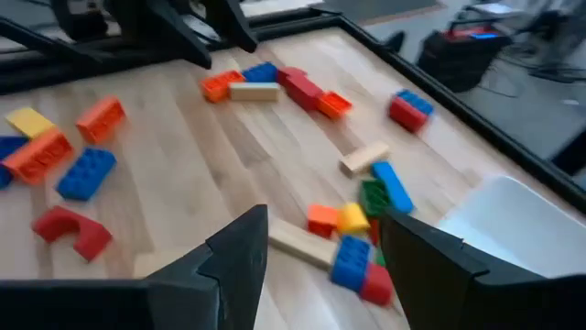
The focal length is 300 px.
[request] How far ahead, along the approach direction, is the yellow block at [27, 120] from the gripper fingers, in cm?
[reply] around 27.5 cm
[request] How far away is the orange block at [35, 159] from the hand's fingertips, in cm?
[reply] around 39.8 cm
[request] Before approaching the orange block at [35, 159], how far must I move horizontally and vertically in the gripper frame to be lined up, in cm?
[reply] 31.9 cm left, 5.8 cm down
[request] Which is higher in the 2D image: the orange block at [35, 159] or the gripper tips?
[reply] the orange block at [35, 159]
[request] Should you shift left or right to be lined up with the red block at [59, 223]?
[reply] left
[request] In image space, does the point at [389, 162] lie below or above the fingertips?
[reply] above
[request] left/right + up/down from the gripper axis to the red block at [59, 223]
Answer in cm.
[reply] 25.4 cm left, 10.5 cm down
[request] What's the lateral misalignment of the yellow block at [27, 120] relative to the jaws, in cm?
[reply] 35.4 cm left
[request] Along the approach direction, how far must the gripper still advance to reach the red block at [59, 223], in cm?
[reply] around 16.6 cm
